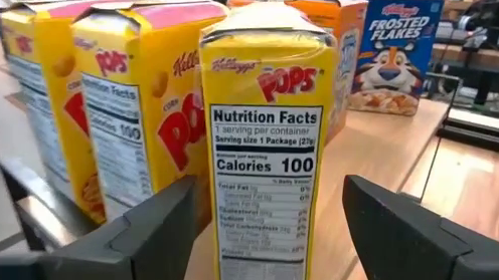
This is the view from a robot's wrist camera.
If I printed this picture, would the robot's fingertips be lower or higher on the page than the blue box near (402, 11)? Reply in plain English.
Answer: In the picture, the robot's fingertips appear lower than the blue box near (402, 11).
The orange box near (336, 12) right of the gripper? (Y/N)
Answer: Y.
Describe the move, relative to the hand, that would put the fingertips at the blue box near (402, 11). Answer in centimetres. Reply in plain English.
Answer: About 14.3 cm to the right, 6.0 cm up and 24.3 cm forward.
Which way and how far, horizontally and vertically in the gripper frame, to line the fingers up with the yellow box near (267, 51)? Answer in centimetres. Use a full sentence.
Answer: The gripper should go 0.4 cm to the left and 4.5 cm up.
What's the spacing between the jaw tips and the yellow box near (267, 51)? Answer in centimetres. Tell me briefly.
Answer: Looks like 4.6 cm.
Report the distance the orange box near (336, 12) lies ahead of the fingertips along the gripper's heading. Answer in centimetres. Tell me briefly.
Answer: 14.9 cm.
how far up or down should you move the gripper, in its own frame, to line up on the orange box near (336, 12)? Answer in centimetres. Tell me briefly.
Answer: Estimate: 5.8 cm up.
